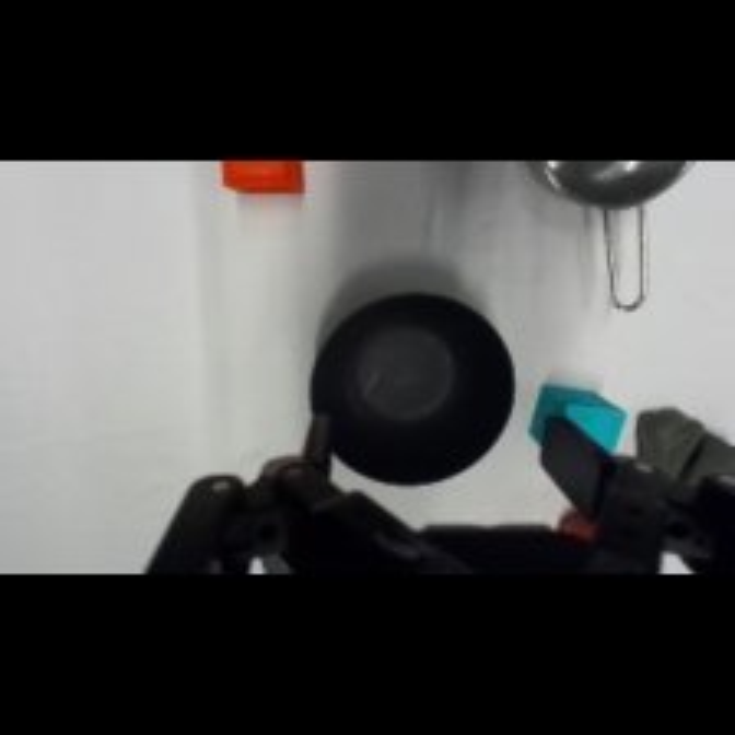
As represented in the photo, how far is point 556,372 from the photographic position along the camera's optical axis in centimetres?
40.0

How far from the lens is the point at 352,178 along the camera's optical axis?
346mm

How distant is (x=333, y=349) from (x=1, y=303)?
318mm

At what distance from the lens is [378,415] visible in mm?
405

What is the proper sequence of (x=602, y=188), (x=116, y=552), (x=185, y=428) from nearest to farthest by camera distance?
(x=602, y=188)
(x=185, y=428)
(x=116, y=552)

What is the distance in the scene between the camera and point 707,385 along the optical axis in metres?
0.407

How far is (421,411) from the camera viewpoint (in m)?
0.406

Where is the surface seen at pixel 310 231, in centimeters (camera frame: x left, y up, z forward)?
(5.3, 12.8, 35.8)

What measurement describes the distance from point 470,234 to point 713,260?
23.1cm

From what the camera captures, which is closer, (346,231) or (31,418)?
(346,231)

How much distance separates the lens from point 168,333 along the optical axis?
1.256 ft

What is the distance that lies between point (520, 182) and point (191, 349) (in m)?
0.341

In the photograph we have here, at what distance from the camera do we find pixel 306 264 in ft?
1.202

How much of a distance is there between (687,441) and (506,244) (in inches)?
11.14

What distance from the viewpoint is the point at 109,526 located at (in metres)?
0.447

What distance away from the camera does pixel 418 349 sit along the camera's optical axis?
388 millimetres

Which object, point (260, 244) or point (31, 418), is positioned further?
point (31, 418)

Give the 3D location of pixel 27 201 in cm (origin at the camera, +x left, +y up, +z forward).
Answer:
(29.9, 15.0, 34.8)

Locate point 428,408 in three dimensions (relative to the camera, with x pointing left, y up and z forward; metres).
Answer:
(-0.060, -0.037, 0.405)

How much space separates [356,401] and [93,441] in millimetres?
279

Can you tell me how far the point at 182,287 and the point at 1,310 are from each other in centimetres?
17.3

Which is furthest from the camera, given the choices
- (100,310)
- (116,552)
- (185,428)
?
(116,552)
